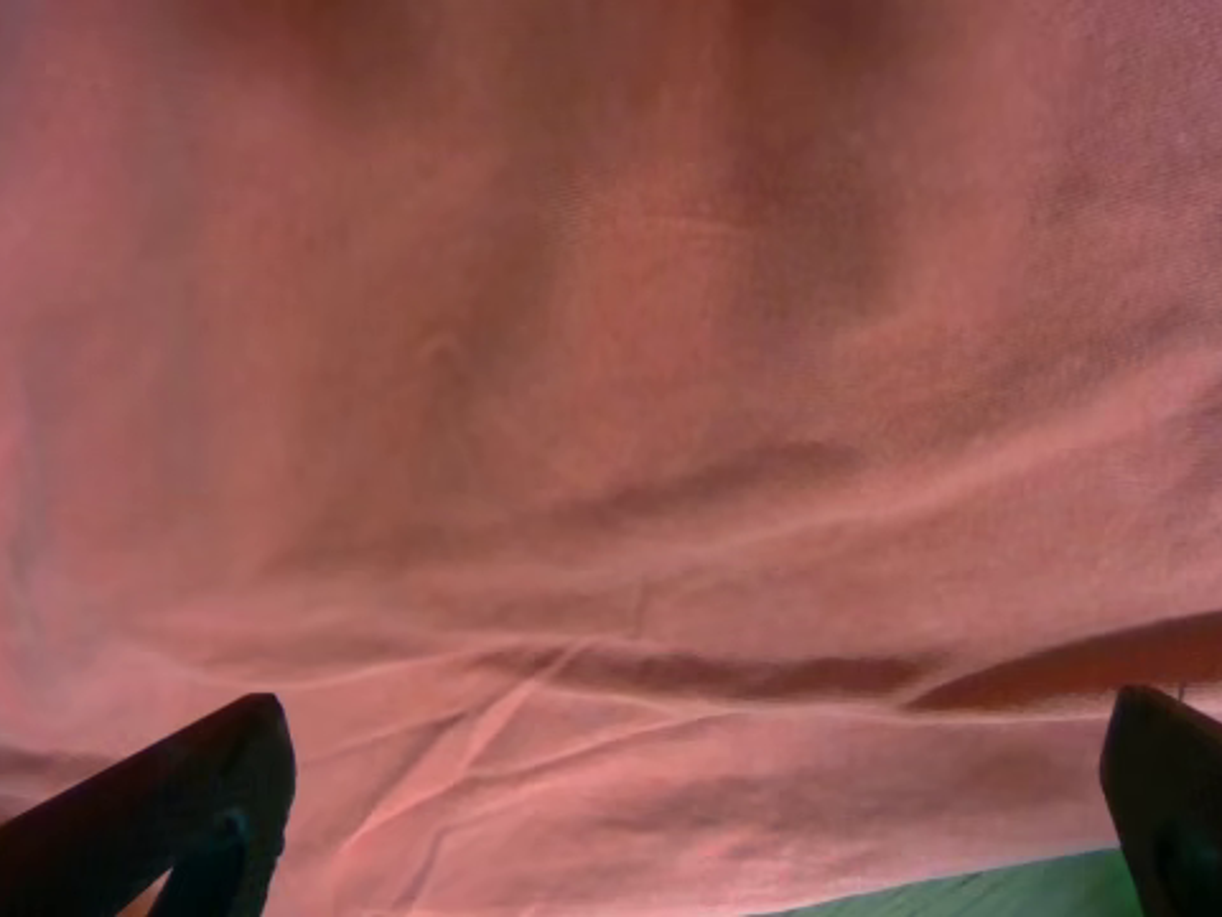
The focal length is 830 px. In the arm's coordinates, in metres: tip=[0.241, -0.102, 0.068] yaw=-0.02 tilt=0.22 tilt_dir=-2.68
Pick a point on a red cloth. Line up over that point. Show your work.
Red cloth: pixel (683, 396)
Spot straight below the gripper: (775, 425)
Offset right in the image ≈ -0.019 m
Offset up in the image ≈ 0.004 m
Image right, in the arm's axes = (cos(yaw), sin(yaw)) = (cos(-0.02), sin(-0.02)) = (1.000, -0.020)
Image up, in the arm's axes = (-sin(yaw), cos(yaw)) = (0.020, 1.000)
Move = offset right × image right + offset up × image up = -0.019 × (1.000, -0.020) + 0.004 × (0.020, 1.000) = (-0.019, 0.004) m
Goal = tip + move = (0.241, -0.102) + (-0.019, 0.004) = (0.222, -0.098) m
Length of the move = √((-0.019)² + 0.004²) = 0.019 m
Already lined up (within 0.02 m)? 0.019 < 0.02, so yes
